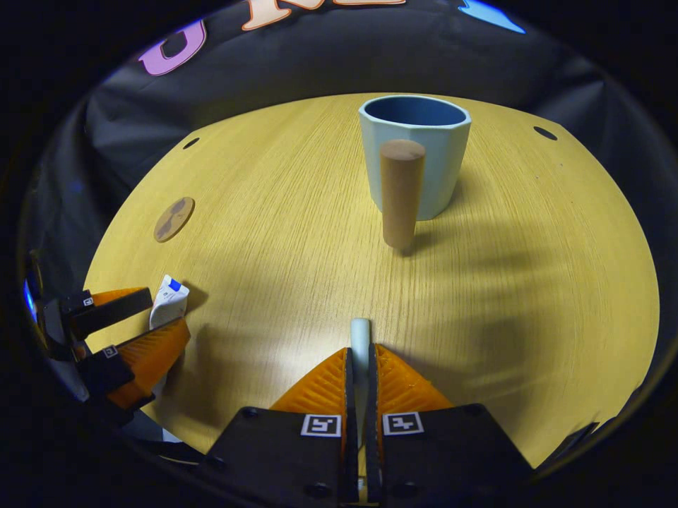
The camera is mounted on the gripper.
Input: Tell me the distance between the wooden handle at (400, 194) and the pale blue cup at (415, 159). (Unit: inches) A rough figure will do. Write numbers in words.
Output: one inch
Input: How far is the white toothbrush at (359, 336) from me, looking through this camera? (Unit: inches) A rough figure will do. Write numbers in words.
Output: six inches
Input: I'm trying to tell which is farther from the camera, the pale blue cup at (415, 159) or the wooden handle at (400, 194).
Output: the wooden handle
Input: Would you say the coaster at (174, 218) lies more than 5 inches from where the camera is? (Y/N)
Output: Y
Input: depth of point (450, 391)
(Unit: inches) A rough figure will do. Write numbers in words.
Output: four inches
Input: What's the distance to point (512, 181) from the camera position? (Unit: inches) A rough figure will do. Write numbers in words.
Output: seven inches
